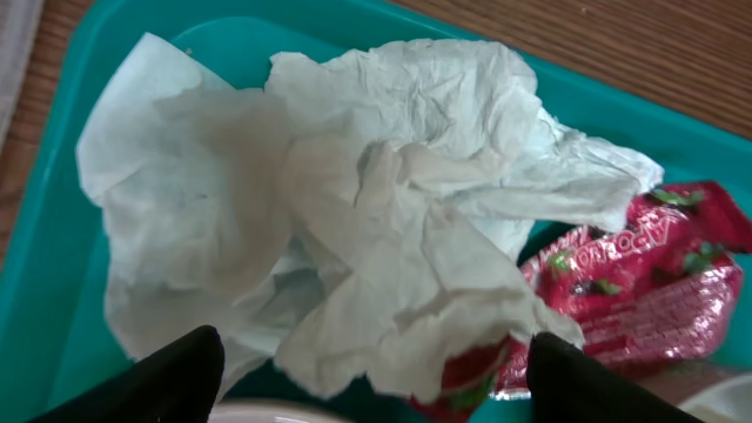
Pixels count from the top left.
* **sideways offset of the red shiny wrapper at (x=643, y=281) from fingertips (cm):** right: 9.1
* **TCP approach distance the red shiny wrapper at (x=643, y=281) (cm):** 3.4
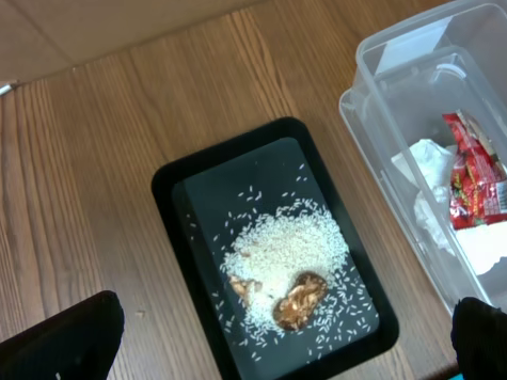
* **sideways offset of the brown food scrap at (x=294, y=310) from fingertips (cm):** right: 0.5
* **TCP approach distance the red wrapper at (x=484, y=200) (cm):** 24.8
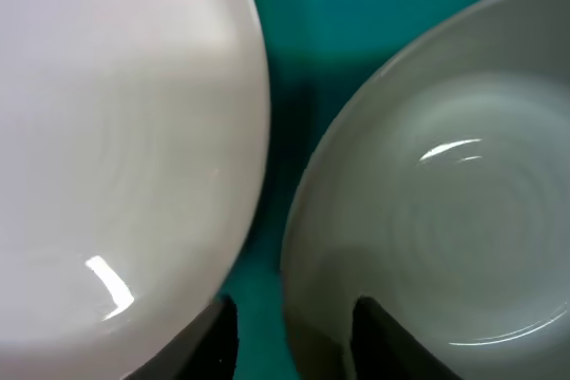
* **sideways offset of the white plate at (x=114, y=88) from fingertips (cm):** left: 6.1
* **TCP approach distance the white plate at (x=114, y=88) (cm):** 4.8
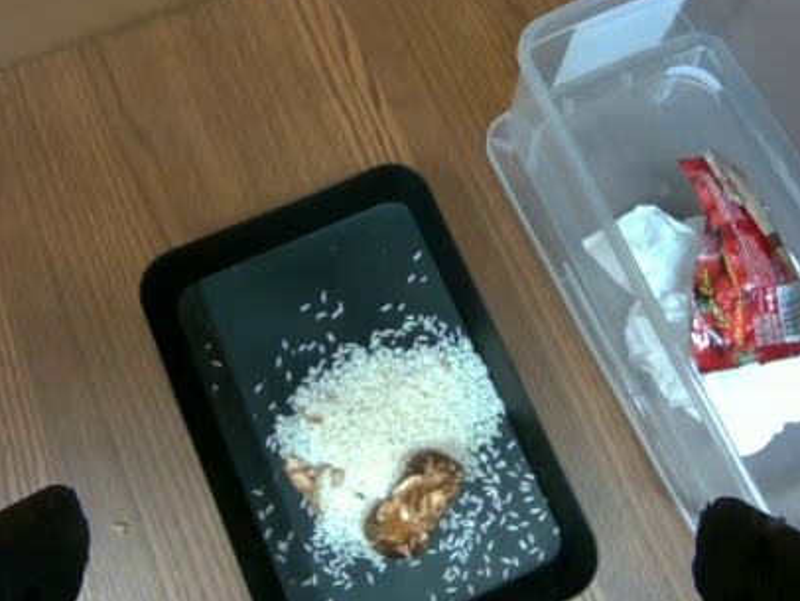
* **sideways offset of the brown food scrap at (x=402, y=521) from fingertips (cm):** right: 0.5
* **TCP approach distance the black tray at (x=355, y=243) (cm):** 32.5
